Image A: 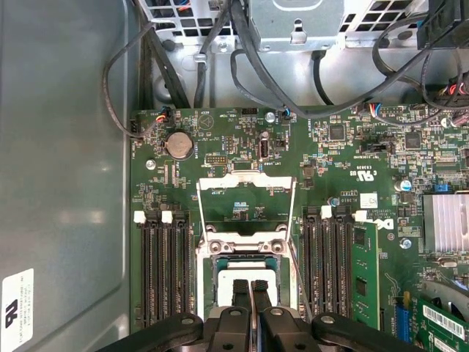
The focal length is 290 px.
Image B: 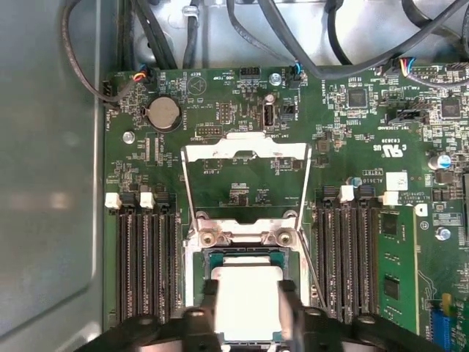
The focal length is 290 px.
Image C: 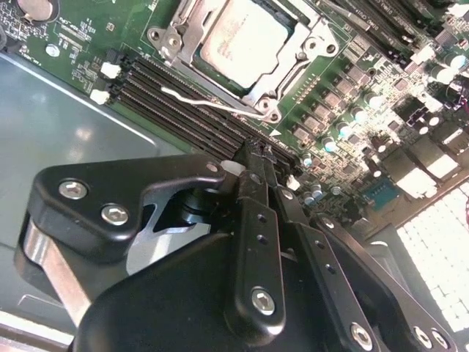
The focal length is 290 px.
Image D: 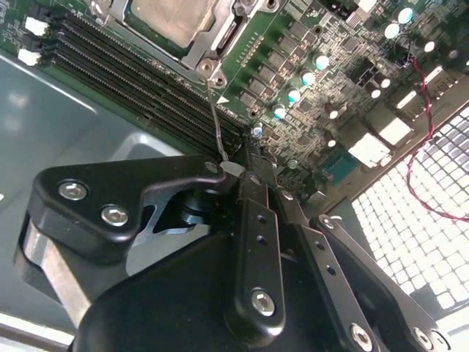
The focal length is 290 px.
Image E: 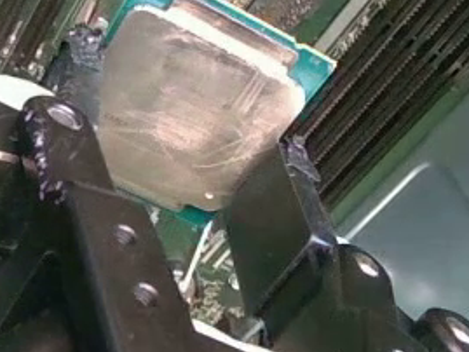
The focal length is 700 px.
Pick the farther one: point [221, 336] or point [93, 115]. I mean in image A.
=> Point [93, 115]
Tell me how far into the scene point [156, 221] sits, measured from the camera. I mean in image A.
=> About 21.5 cm
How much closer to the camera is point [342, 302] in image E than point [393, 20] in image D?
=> 5.7 cm
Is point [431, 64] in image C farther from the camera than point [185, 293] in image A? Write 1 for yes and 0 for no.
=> 0
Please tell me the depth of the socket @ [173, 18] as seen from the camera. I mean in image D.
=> About 16.7 cm
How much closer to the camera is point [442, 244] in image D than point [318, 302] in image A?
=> 8.3 cm
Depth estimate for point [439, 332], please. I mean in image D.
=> About 8.0 cm
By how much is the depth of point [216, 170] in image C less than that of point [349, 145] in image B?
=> 7.1 cm
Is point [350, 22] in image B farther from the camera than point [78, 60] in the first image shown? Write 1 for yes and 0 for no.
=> 1
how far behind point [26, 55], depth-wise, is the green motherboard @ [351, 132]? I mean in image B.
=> About 5.8 cm
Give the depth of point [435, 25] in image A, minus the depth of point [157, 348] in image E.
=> 9.8 cm
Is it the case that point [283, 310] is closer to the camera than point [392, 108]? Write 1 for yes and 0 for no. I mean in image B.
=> 1
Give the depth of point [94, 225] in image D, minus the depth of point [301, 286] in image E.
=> -5.7 cm
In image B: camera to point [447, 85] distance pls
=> About 16.9 cm
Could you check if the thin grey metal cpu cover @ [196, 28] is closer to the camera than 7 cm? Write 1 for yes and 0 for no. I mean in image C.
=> 0
